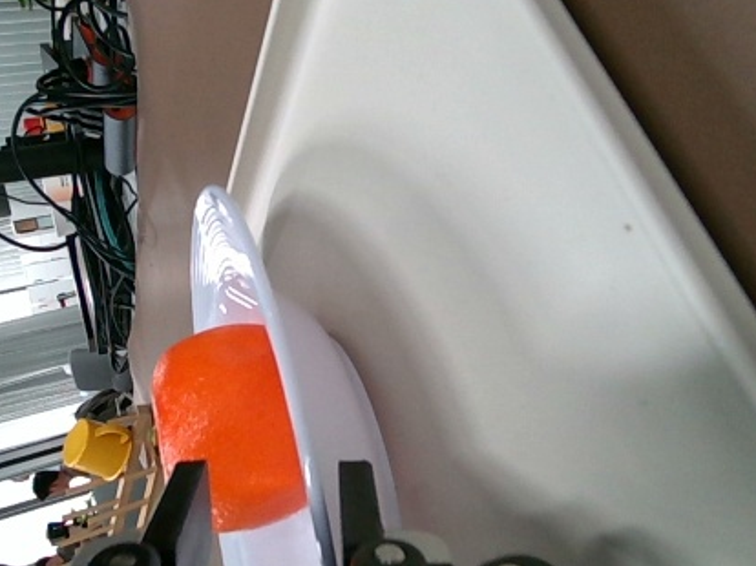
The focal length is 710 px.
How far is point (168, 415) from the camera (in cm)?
23.5
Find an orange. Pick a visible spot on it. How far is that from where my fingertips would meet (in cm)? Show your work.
Where the fingertips would meet: at (272, 497), depth ≈ 16.4 cm
Orange: at (218, 400), depth ≈ 22.6 cm
Ahead = object depth - fingertip depth = 22.6 - 16.4 = 6.2 cm
Right of the fingertips ≈ -2.1 cm
Down from the fingertips ≈ -0.9 cm
Distance = √(ahead² + right² + down²) = √(6.2² + (-2.1)² + (-0.9)²) = 6.6 cm
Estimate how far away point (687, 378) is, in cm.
10.9
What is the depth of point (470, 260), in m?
0.160
